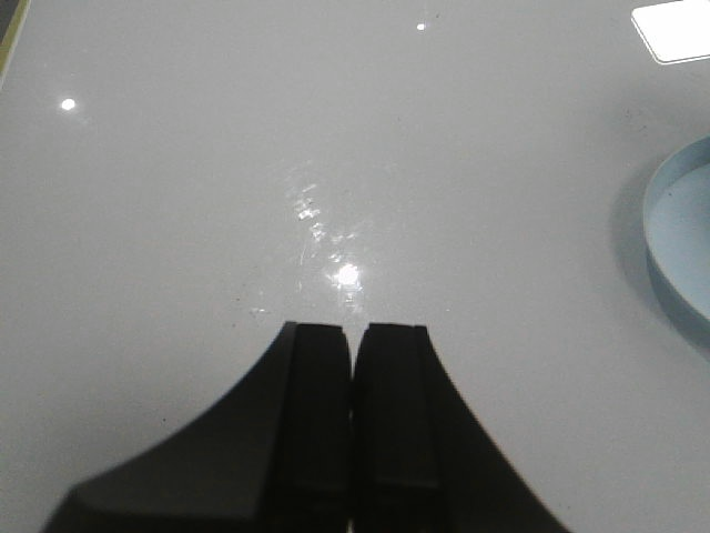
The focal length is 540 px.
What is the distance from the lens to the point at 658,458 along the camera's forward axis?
31.4cm

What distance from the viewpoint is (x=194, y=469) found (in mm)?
68

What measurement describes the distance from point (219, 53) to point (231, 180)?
175 millimetres

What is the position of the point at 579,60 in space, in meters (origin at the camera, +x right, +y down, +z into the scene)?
(0.201, -0.163, 0.493)

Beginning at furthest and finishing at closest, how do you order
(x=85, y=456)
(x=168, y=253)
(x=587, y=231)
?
(x=168, y=253) → (x=587, y=231) → (x=85, y=456)

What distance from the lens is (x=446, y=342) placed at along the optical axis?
367 mm

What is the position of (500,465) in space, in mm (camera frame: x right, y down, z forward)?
(20, 31, 75)

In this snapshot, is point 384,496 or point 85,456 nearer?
point 384,496

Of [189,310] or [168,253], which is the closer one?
[189,310]

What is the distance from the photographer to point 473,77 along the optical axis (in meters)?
0.500

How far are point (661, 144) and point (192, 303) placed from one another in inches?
15.12

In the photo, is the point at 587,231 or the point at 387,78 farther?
the point at 387,78

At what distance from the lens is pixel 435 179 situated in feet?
1.452

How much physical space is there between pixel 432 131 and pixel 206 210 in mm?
203

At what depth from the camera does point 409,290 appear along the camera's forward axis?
39.2cm

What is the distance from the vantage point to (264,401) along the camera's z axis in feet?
0.276

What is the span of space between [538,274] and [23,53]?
59.7 centimetres

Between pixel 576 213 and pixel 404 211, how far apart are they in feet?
0.420

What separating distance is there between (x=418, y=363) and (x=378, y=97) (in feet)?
1.412

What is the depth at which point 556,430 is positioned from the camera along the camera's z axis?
32.9 cm

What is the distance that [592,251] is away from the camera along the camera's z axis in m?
0.390

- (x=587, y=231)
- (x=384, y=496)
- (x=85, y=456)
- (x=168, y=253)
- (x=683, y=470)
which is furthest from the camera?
(x=168, y=253)

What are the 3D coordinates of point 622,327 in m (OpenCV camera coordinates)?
(0.174, 0.055, 0.358)
